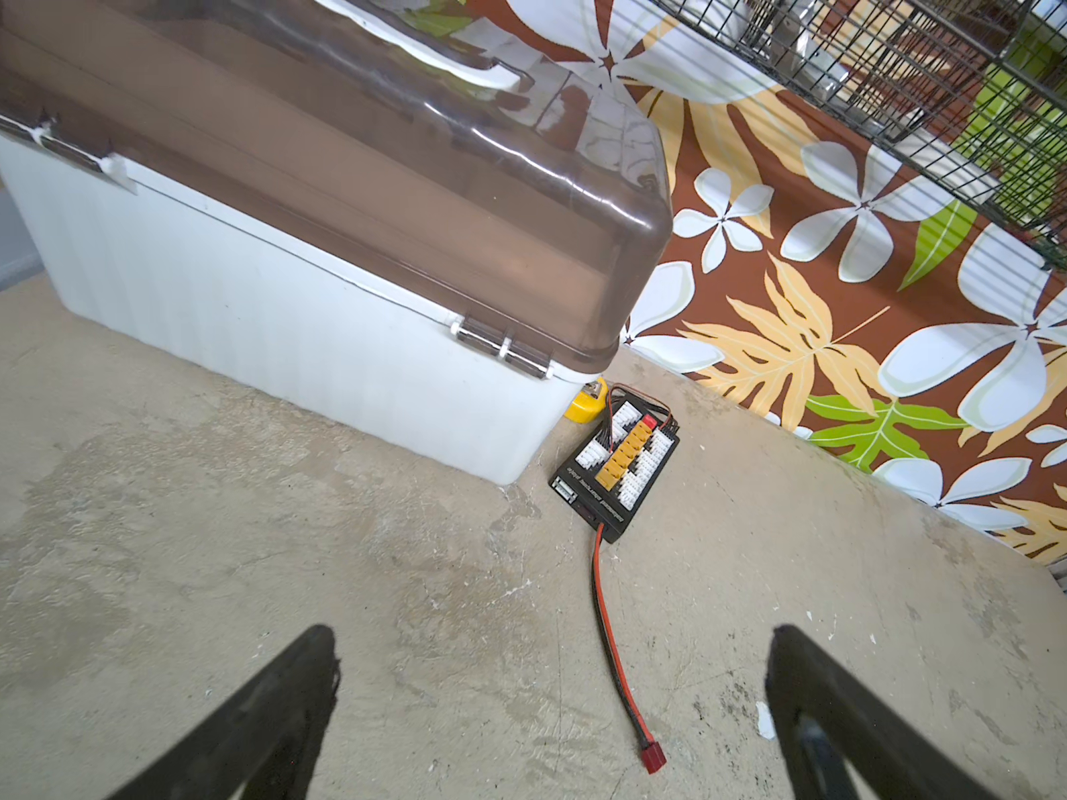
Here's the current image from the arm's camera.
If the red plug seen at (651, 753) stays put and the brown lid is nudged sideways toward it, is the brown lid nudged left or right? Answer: right
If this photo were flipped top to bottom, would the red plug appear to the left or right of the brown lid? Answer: right
